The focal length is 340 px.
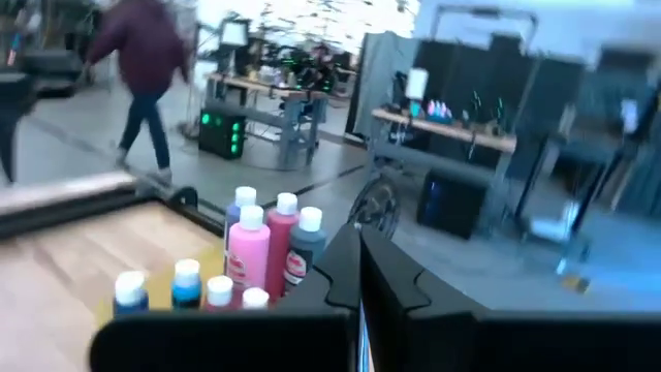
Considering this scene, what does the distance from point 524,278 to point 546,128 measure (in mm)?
1357

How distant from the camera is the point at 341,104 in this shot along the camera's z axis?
555.5cm

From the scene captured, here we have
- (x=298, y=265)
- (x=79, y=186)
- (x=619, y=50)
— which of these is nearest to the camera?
(x=298, y=265)

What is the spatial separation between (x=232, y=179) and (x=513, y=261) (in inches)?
98.50

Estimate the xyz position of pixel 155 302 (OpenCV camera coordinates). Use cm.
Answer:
(-24.0, 16.5, 46.1)

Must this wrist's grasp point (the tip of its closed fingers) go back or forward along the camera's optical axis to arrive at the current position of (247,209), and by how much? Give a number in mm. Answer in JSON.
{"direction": "forward", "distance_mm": 298}

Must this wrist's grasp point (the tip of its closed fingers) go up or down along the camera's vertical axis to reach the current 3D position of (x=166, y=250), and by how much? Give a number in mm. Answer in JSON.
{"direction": "down", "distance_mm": 98}

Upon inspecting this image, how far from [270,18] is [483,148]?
2975mm

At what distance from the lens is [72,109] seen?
14.045ft

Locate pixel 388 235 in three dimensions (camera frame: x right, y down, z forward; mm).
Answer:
(343, 296, 1921)

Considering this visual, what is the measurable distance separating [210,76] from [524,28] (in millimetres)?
3278

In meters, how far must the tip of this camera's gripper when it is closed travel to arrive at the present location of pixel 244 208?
0.321

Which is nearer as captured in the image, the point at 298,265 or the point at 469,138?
the point at 298,265

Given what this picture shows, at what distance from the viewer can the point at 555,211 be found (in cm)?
331.7

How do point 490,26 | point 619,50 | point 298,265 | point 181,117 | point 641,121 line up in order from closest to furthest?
point 298,265 → point 641,121 → point 619,50 → point 490,26 → point 181,117

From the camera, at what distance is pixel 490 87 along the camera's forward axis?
3.177 m

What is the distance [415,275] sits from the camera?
7.1cm

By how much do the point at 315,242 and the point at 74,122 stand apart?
4.583m

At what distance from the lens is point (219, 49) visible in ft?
12.176

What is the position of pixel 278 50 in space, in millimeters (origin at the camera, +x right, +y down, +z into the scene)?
(-569, -1496, 3768)

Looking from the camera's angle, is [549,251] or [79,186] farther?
[549,251]

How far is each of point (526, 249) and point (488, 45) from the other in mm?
1916

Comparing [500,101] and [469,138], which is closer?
[469,138]

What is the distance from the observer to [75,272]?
19.20 inches

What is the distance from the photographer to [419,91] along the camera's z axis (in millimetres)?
3101

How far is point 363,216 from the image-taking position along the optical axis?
2133mm

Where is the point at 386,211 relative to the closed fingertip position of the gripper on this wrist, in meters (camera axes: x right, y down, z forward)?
(0.337, 0.150, 1.913)
